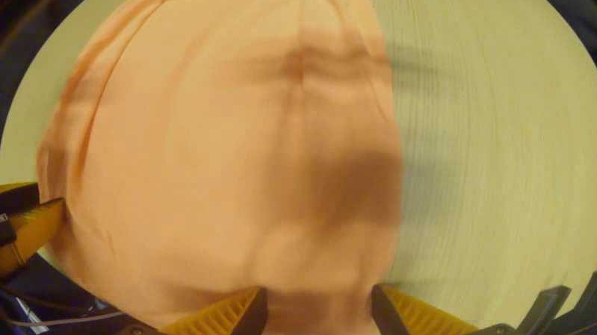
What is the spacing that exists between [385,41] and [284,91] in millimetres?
80

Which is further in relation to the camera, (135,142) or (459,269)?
(135,142)

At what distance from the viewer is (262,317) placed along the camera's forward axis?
113 mm

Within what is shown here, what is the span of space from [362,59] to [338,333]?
19.7 cm

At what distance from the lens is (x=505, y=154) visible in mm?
117

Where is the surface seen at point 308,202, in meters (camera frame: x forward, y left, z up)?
(0.125, -0.005, -0.021)

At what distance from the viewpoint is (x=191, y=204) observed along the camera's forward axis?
131 millimetres

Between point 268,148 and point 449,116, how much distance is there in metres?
0.11

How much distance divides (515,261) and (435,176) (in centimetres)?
10.7

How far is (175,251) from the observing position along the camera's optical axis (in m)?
0.13

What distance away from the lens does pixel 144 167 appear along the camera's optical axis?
0.14 metres

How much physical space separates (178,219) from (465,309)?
0.21 meters

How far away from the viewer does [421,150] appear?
0.12 m

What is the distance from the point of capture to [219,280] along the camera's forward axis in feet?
0.41

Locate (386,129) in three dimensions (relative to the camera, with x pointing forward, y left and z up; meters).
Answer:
(0.126, -0.049, 0.025)

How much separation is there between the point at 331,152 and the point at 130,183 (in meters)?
0.14

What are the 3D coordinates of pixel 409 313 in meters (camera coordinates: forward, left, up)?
(0.086, -0.053, -0.080)

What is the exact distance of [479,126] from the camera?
12.1 cm

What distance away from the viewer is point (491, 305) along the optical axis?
4.18 inches
